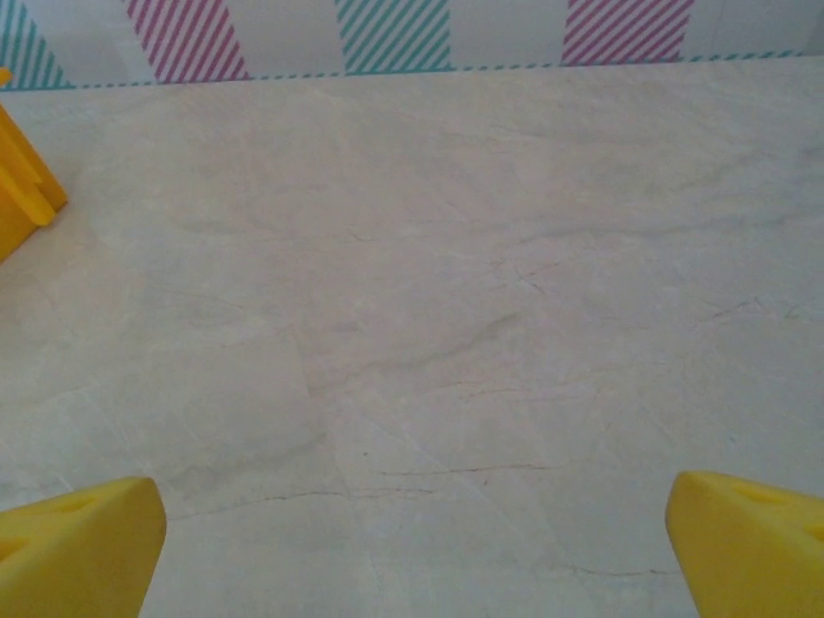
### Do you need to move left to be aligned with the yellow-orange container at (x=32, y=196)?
Yes

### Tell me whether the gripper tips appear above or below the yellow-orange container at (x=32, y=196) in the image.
Below

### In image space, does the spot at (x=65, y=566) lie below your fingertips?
Yes

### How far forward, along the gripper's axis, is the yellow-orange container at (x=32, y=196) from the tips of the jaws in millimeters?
211 mm

